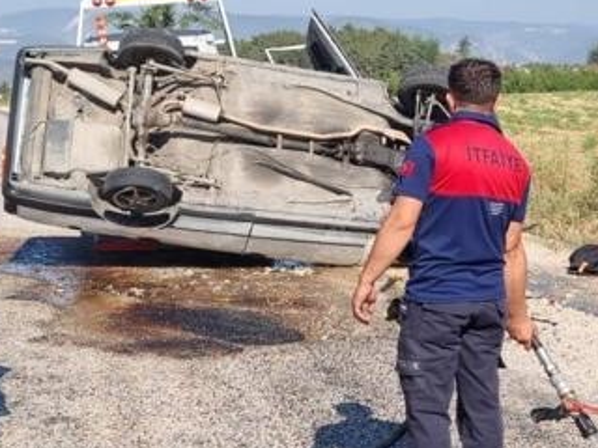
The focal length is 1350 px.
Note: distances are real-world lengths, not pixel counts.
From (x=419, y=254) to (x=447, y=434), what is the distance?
603 mm

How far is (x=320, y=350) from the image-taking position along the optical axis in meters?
7.90

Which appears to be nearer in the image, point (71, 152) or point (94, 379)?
point (94, 379)

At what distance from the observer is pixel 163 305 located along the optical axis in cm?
933

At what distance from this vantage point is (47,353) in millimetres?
7642

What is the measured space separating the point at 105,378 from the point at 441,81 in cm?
454

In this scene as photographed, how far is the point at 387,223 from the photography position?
178 inches

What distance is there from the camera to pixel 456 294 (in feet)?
14.7

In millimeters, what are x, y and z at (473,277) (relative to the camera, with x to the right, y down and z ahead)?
(576, 176, 4482)

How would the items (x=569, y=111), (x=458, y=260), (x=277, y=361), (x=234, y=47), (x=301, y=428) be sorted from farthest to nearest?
(x=569, y=111), (x=234, y=47), (x=277, y=361), (x=301, y=428), (x=458, y=260)

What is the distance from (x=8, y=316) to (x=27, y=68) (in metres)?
2.39

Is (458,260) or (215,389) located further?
(215,389)

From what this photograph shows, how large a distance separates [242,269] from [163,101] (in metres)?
1.56

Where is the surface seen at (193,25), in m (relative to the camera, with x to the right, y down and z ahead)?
(-1.07, -2.01, 13.62)

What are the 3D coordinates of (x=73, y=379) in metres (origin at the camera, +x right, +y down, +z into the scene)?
(-1.17, 0.81, 7.01)

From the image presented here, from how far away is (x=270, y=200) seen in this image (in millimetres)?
10185

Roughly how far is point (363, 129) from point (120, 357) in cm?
367

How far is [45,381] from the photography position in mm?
6961

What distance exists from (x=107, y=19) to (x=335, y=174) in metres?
4.28

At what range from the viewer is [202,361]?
755 cm

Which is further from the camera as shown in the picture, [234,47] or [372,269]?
[234,47]

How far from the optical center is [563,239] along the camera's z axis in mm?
13684

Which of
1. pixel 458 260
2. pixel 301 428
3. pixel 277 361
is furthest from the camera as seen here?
pixel 277 361
